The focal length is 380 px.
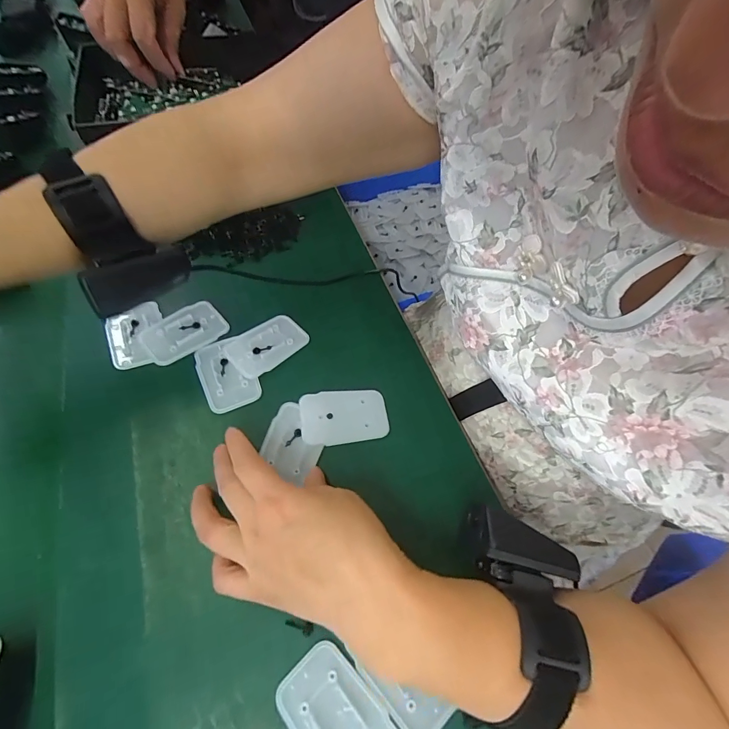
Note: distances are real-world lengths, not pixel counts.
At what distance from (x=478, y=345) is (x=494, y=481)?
6.16 inches

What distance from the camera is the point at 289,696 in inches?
8.56

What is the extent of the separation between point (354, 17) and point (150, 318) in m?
0.272

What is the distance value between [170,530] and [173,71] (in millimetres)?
500

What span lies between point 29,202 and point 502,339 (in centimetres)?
30.5

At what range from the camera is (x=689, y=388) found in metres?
0.168

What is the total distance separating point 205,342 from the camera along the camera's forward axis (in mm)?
337

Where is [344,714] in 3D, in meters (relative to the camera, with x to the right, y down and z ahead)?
(-0.011, 0.199, 0.215)

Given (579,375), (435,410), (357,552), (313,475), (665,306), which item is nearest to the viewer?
(665,306)

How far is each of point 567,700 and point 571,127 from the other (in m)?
0.258

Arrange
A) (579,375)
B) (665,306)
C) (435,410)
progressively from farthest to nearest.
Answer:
(435,410) → (579,375) → (665,306)

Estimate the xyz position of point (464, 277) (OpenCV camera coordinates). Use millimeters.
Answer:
(66, -57, 248)

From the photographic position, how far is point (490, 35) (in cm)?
17.4

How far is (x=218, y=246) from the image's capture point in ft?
1.297

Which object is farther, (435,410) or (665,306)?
(435,410)

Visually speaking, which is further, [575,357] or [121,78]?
[121,78]

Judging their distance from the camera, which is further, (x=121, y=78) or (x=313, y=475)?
(x=121, y=78)

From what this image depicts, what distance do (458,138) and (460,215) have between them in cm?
4.5

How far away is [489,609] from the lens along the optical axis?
0.187 metres

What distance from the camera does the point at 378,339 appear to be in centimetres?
35.8

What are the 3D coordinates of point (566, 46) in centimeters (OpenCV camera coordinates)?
(8.5, -13.3, 15.8)

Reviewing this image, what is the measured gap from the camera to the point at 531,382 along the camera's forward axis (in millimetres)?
233

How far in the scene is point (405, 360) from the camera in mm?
350
